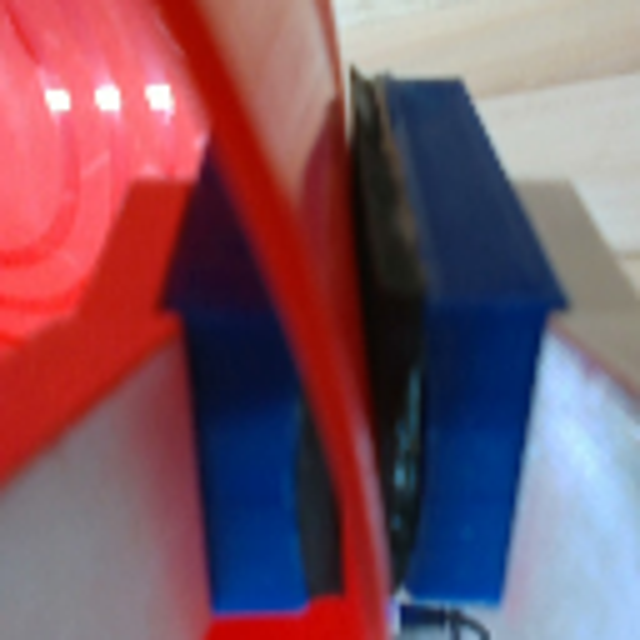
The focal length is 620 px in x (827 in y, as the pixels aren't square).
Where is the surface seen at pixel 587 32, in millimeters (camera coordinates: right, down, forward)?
(110, -89, 258)

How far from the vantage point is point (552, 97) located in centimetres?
27.4

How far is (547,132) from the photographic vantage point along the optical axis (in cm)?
28.4

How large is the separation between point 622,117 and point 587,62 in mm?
29

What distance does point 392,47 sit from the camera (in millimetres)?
263

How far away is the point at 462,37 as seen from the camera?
0.260m

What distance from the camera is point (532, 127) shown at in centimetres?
28.2

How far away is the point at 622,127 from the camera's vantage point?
28.1 cm

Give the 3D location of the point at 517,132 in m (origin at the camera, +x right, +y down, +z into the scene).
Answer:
(0.090, -0.064, 0.284)

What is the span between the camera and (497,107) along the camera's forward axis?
277mm

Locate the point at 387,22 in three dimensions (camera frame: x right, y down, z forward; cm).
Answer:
(2.8, -9.2, 25.8)

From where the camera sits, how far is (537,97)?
274mm

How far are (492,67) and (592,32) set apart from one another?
40mm

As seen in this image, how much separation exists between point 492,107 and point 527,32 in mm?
28

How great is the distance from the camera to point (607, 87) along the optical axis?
0.886 ft
